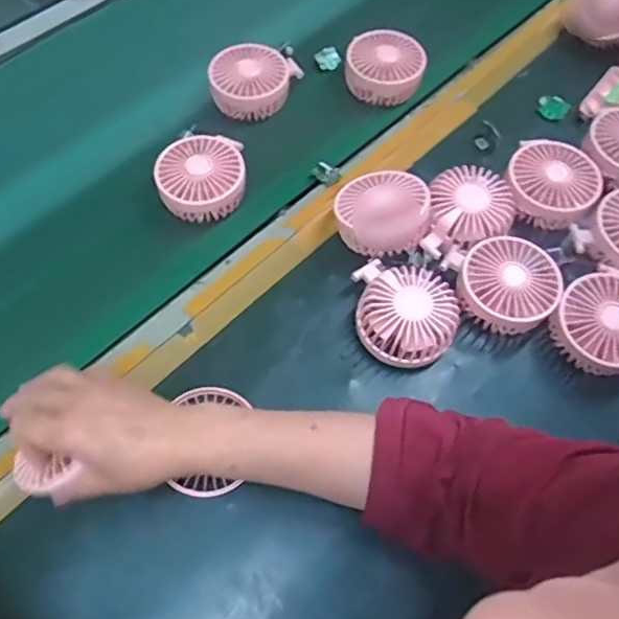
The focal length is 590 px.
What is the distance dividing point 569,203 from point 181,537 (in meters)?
0.461

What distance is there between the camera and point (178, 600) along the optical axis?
0.444 m

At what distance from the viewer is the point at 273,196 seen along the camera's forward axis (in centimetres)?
67.4

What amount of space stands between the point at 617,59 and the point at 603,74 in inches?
1.26

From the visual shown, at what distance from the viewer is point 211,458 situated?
1.320 ft

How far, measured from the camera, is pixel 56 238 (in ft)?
2.186

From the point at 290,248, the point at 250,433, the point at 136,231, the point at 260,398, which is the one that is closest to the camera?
the point at 250,433

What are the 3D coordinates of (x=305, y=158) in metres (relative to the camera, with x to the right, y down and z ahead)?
(-0.004, -0.172, 0.675)

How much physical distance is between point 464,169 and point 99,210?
40.0cm

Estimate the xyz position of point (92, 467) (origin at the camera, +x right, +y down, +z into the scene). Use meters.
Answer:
(-0.153, 0.112, 0.408)

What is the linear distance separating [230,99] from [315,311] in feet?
0.873

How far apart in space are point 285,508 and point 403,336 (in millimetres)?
174

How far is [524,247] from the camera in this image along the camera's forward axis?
54.5cm

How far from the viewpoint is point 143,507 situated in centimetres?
47.9

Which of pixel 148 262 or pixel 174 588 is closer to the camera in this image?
pixel 174 588

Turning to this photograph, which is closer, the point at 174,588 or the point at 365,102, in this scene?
the point at 174,588

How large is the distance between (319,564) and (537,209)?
377 mm

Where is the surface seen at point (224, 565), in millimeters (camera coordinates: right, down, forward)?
(-67, 200, 455)

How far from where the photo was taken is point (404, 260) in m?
0.559

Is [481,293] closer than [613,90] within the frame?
Yes

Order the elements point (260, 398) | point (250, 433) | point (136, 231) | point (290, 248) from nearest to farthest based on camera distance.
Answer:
point (250, 433)
point (260, 398)
point (290, 248)
point (136, 231)

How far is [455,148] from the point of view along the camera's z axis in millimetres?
653

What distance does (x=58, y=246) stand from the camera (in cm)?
66.7
